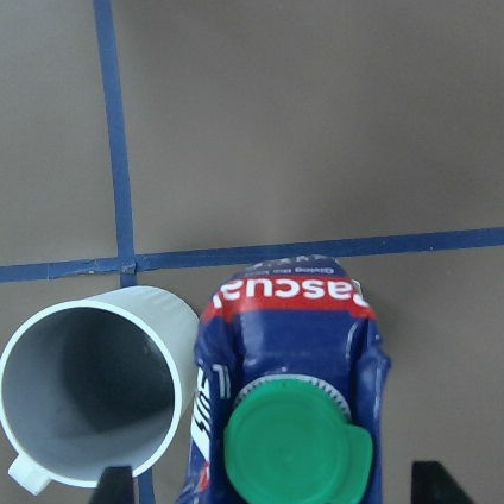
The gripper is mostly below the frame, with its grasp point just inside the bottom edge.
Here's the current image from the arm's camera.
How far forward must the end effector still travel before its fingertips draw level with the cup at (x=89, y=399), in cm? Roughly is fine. 15
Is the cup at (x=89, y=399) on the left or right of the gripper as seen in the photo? left
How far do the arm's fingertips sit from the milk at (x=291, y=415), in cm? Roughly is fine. 4
